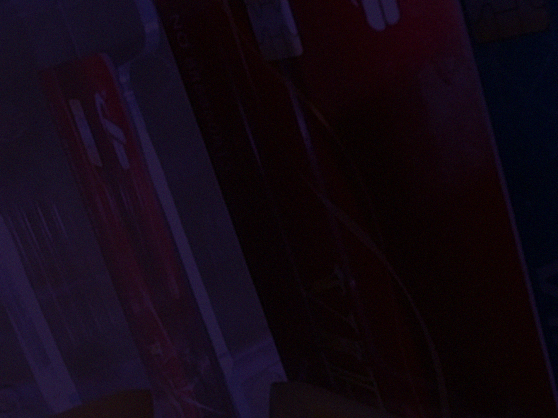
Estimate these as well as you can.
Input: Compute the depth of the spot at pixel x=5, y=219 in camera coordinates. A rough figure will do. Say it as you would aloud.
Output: Six inches
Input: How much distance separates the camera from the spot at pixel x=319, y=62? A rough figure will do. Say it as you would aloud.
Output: Three inches
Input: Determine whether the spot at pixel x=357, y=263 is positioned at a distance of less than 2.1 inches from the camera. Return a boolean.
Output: False
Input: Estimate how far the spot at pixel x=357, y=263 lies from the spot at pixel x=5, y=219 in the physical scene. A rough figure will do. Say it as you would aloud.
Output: Three inches
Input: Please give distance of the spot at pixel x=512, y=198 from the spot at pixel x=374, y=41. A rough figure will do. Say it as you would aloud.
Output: One inch
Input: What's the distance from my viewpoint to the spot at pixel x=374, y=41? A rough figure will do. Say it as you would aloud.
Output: Three inches
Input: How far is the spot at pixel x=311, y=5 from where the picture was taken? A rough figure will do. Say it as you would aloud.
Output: Three inches
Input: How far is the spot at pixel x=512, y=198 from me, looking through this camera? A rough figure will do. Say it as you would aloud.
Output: Three inches
